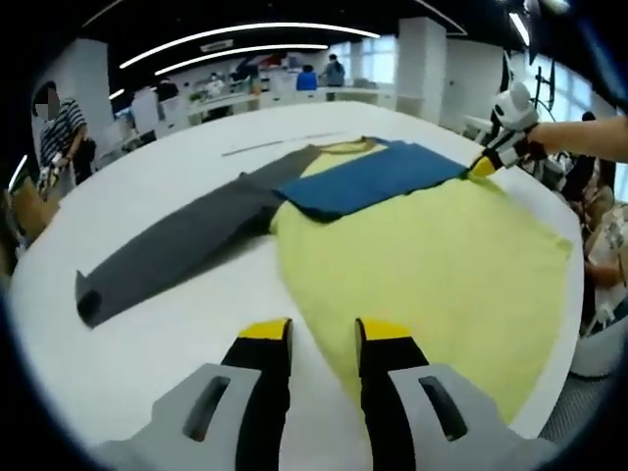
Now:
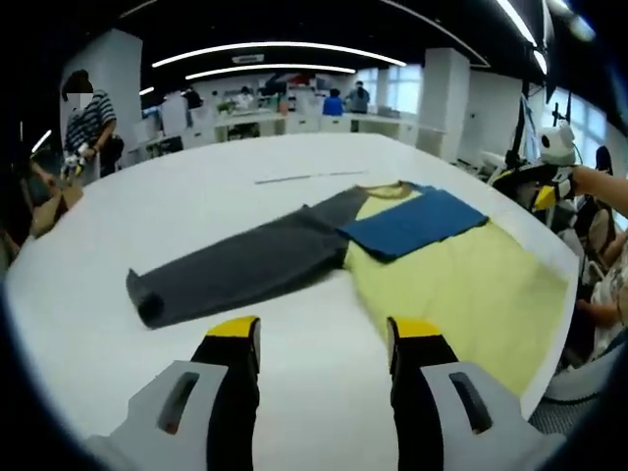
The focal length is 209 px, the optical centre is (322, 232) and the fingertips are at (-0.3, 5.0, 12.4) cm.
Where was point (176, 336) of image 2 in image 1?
[114, 335]
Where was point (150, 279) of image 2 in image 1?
[93, 277]
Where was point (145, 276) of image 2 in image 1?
[90, 275]
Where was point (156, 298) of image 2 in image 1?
[95, 296]
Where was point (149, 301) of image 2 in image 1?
[87, 300]
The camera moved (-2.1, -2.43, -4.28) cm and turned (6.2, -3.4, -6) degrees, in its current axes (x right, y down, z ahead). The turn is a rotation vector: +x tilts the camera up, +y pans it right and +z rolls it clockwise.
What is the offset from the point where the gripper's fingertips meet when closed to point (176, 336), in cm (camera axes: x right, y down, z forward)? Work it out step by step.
In image 1: (114, 335)
Lens distortion: too large to triangulate
Estimated depth ≈ 14.6 cm
Right of the camera ≈ -14.2 cm
Down from the camera ≈ 10.1 cm
From the fingertips = (right, down, depth) - fingertips = (-14.2, 10.1, 14.6) - (-0.3, 5.0, 12.4) = (-13.9, 5.1, 2.2) cm
Is that point where the fingertips would close? no
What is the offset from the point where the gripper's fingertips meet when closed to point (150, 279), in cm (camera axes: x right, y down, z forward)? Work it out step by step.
In image 1: (93, 277)
Lens distortion: too large to triangulate
Estimated depth ≈ 19.8 cm
Right of the camera ≈ -22.5 cm
Down from the camera ≈ 6.1 cm
From the fingertips = (right, down, depth) - fingertips = (-22.5, 6.1, 19.8) - (-0.3, 5.0, 12.4) = (-22.2, 1.1, 7.4) cm
Is that point where the fingertips would close? no
